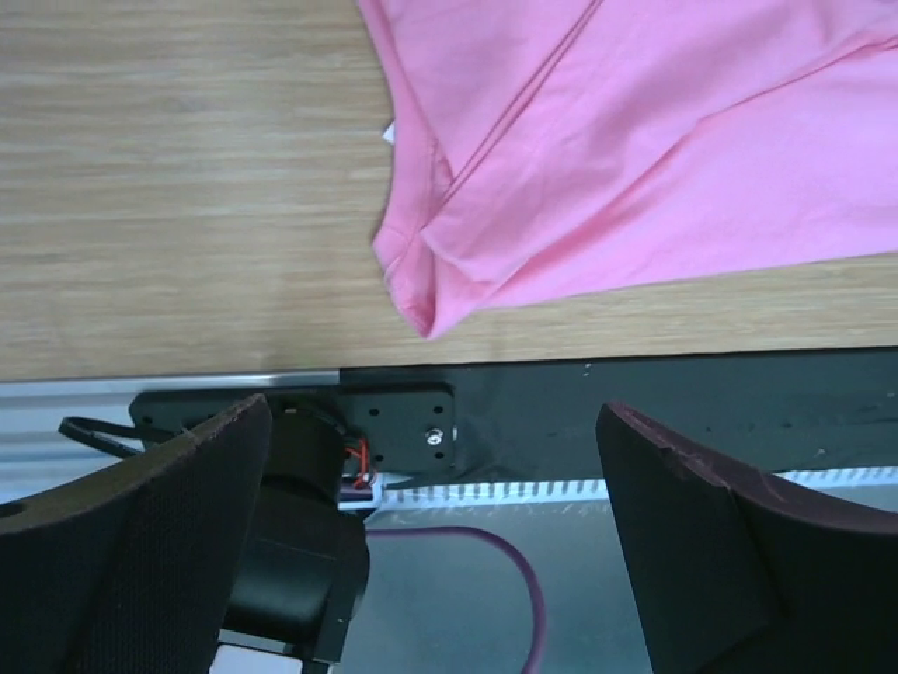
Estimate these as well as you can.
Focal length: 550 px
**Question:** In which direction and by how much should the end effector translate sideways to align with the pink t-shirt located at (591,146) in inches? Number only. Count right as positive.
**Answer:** +2.9

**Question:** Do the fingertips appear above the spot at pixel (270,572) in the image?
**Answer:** yes

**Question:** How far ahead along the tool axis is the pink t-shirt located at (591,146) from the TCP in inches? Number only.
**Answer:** 6.2

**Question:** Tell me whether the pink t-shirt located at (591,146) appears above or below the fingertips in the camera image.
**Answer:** above

